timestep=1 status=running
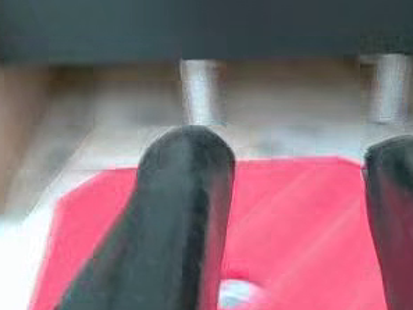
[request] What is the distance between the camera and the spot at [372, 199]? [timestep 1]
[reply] Around 0.095 m.
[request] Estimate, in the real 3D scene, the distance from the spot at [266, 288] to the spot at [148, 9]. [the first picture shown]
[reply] Around 0.710 m.
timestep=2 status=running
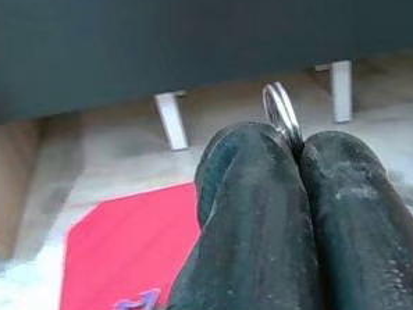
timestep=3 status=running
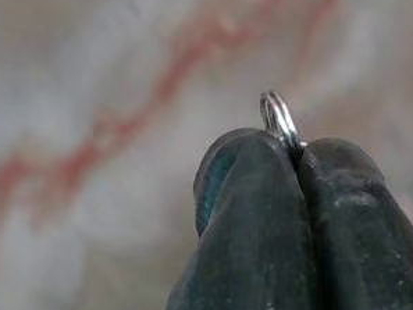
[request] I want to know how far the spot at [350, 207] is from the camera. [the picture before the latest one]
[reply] Around 0.066 m.
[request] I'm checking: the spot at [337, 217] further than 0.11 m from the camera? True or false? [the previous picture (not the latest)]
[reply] False.
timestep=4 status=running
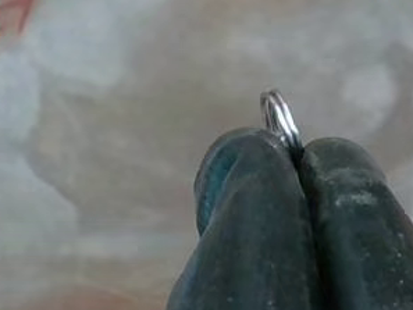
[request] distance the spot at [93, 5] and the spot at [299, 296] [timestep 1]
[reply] Around 0.749 m.
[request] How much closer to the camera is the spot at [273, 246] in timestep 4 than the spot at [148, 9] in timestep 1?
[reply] 0.899 m.
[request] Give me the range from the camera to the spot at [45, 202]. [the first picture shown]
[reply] Around 1.073 m.
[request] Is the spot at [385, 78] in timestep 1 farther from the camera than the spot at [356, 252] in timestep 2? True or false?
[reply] True.
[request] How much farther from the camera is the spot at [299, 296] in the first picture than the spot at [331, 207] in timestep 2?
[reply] 0.269 m.
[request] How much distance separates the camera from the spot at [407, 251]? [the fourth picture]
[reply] Around 0.061 m.
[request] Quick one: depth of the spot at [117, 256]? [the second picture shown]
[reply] Around 0.519 m.
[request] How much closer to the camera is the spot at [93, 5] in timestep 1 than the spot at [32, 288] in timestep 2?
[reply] 0.145 m.
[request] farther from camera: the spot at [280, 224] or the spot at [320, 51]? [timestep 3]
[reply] The spot at [320, 51].
